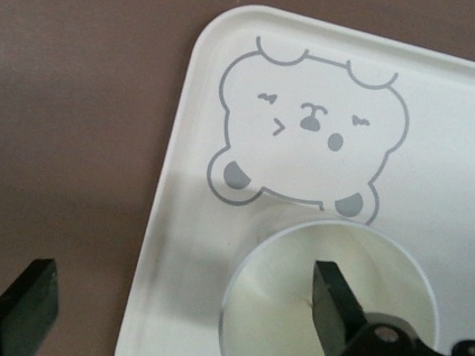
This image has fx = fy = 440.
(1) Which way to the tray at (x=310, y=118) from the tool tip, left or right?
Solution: right
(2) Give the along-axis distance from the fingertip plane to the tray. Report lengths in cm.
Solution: 7.3
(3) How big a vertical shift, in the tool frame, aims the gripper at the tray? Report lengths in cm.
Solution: up: 5.7
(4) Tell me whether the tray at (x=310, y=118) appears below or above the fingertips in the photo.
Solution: above
